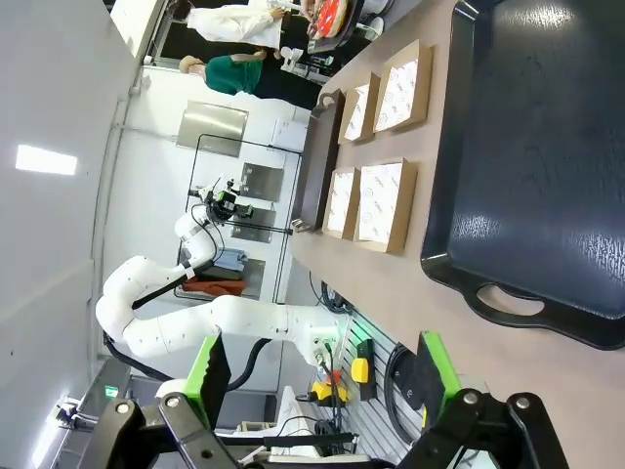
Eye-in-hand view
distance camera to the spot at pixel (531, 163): 0.29 metres.
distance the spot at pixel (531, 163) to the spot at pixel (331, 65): 2.90 metres.
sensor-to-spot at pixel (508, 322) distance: 0.26 metres.
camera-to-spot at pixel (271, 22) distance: 2.05 metres.
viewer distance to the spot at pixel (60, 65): 1.95 metres.
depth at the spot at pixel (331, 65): 2.80 metres.
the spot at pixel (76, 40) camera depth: 2.05 metres.
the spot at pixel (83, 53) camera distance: 2.24 metres.
